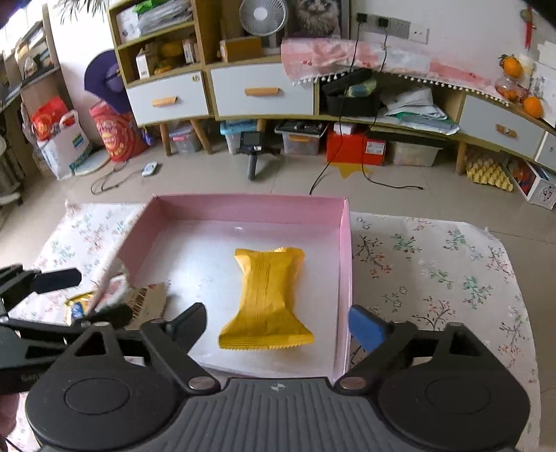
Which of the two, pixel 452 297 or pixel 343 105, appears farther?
pixel 343 105

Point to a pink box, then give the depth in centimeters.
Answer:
(243, 205), 30.9 centimeters

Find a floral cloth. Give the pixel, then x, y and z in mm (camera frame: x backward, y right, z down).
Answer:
(434, 264), at (-269, 186, 22)

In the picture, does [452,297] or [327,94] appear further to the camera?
[327,94]

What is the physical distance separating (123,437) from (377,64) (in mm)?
936

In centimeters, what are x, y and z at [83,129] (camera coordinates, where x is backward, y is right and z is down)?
(-115.1, -123.6, -73.6)

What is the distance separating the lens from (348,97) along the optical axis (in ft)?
2.41

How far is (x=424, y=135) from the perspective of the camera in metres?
0.79

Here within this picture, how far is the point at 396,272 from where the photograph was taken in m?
0.27

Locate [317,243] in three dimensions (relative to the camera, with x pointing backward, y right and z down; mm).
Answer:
(-298, 44, -3)

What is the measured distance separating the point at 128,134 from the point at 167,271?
115.1 cm

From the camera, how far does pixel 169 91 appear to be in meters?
0.80

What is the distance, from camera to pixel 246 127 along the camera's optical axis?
0.94 m

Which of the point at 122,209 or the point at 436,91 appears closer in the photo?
the point at 122,209

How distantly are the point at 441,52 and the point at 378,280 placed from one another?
1.11m

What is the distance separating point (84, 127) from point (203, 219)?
155.2cm

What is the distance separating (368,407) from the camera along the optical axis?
4.6 cm

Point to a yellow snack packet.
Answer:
[266, 299]

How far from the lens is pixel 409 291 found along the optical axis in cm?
25.0

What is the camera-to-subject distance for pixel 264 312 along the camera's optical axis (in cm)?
19.8
